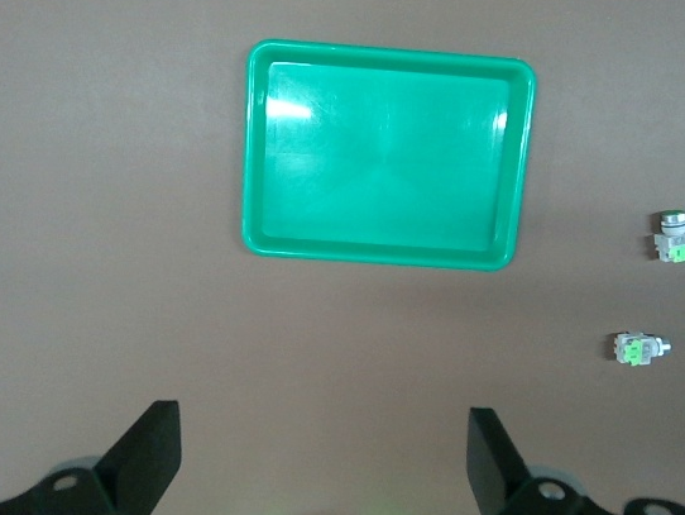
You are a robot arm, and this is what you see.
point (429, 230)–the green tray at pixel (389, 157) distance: 4 in
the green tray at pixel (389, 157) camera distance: 24 in
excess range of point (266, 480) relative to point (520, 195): 4 in
